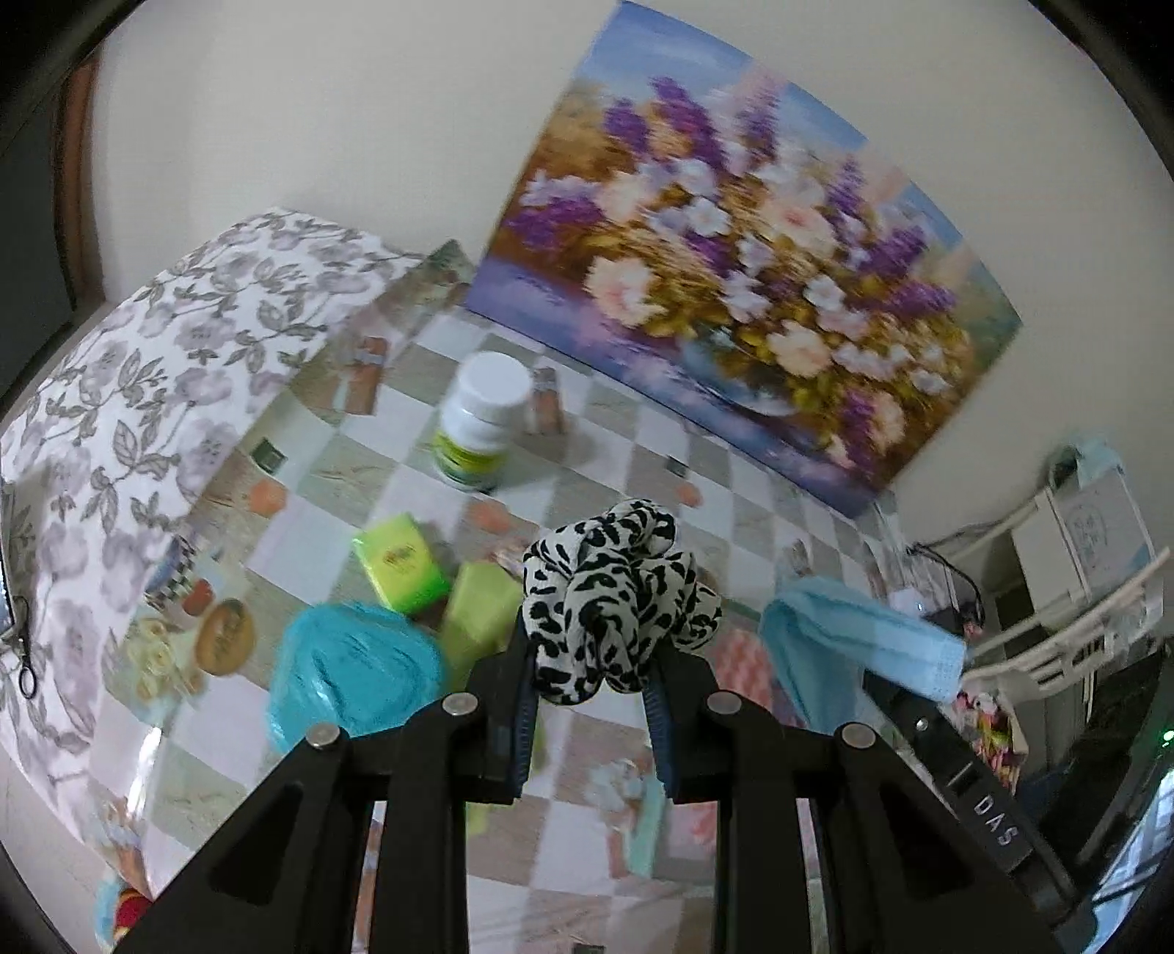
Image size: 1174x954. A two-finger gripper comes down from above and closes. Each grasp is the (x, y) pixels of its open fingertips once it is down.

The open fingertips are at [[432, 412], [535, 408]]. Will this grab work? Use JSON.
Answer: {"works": true}

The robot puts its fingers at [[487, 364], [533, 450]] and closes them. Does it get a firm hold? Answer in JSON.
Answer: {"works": true}

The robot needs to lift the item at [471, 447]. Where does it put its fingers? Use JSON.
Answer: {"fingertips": [[435, 394], [533, 427]]}

